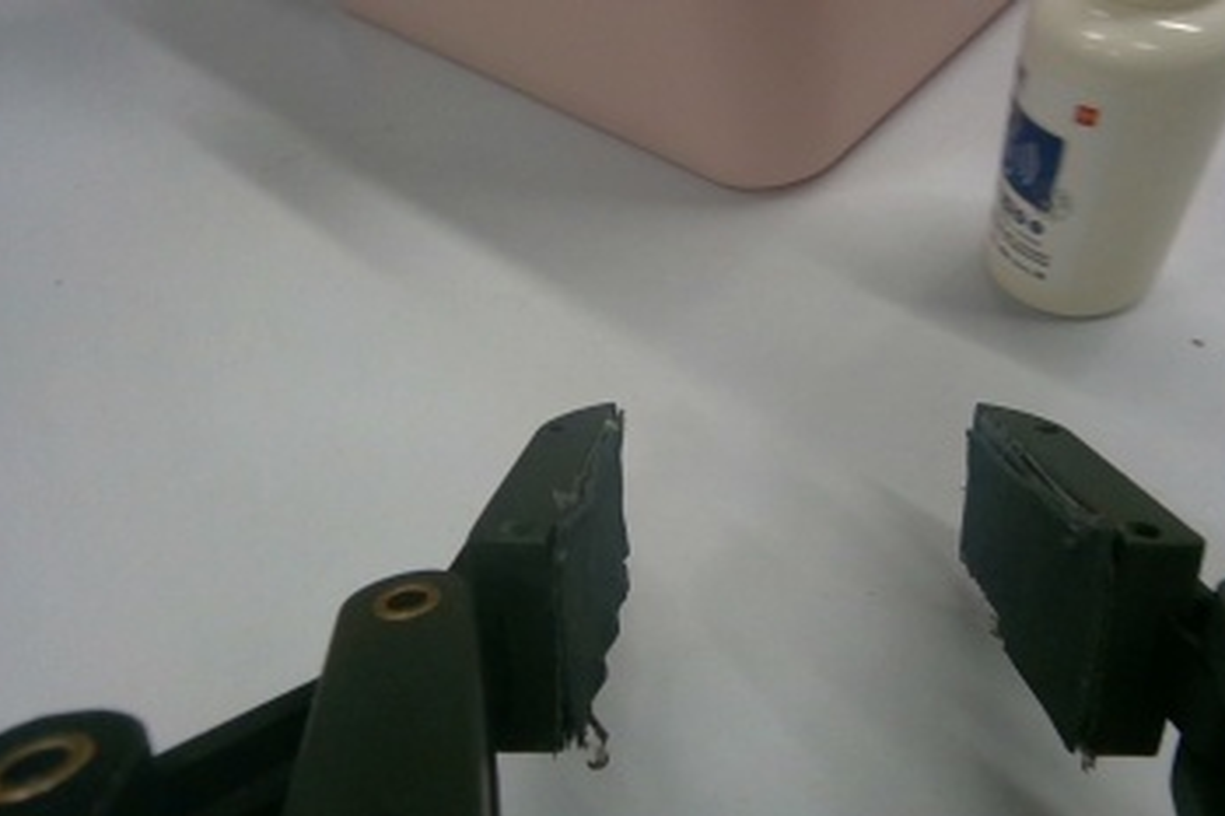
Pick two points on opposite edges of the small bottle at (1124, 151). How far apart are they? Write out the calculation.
True size ≈ 3.0 cm
Edges: (1007, 128), (1206, 167)
Size in the image = √((1206 - 1007)² + (167 - 128)²) = 203 px
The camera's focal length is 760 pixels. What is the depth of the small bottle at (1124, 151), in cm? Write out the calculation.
Depth = focal length × true size / size in the image = 760 × 3.0 / 203 = 11.2 cm
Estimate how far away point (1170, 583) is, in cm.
6.7
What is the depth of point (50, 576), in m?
0.14
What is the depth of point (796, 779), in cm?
10.4
